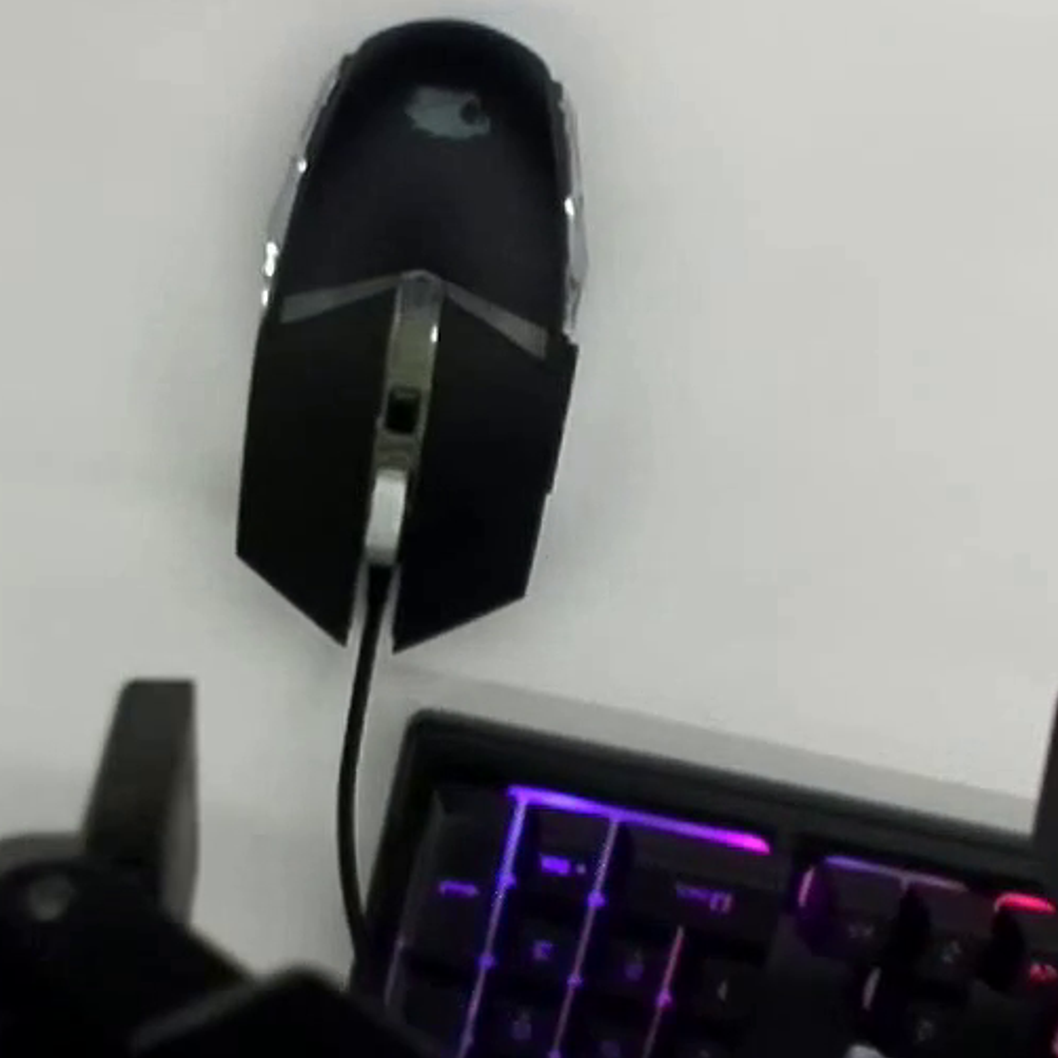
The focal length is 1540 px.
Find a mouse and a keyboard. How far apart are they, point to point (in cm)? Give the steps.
Mouse: pixel (409, 393), depth ≈ 29.4 cm
Keyboard: pixel (652, 919), depth ≈ 31.7 cm
Difference in the image plane ≈ 11.7 cm
Depth difference = 31.7 - 29.4 = 2.3 cm
Distance = sqrt(difference in the image plane^2 + depth difference^2) = sqrt(11.7^2 + 2.3^2) = 11.9 cm
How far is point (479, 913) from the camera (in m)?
0.32
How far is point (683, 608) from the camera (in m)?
0.34
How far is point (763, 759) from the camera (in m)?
0.34
